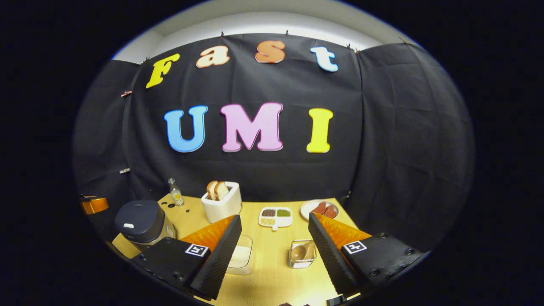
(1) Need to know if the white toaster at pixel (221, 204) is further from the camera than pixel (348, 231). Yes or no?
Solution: yes
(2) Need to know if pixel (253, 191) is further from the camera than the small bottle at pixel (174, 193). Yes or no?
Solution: yes
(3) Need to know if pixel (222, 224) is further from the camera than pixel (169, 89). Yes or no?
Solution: no
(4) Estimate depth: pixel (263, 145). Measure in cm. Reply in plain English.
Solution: The image puts pixel (263, 145) at a depth of 78.6 centimetres.
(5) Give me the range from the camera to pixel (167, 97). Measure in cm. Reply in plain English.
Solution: The distance from the camera to pixel (167, 97) is 59.4 centimetres.
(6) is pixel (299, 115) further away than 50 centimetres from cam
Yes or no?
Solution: yes
